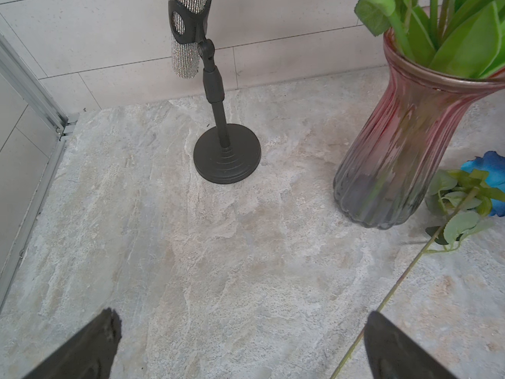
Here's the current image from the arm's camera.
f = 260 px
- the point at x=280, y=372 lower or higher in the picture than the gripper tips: Lower
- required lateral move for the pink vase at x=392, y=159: Right
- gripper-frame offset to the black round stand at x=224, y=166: Left 3 centimeters, down 9 centimeters, forward 30 centimeters
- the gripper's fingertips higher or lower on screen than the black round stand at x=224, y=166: Lower
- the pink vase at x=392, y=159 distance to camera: 26 centimeters
